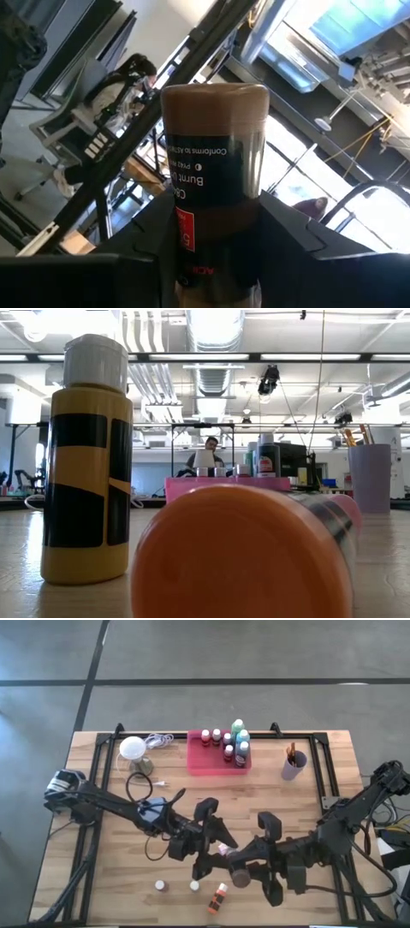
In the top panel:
> Check which of the spot at 272,14 and the brown bottle located at 214,184 is farther from the camera.
the spot at 272,14
> distance from camera to the spot at 303,70?
3894 millimeters
> What's the camera's distance to the spot at 276,213?
82 millimeters
